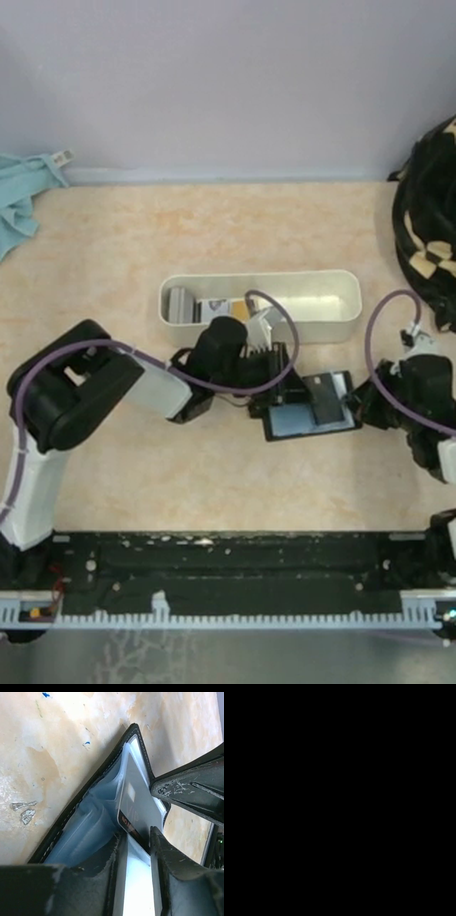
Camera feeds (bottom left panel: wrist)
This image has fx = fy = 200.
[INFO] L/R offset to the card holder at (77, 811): 4 cm left
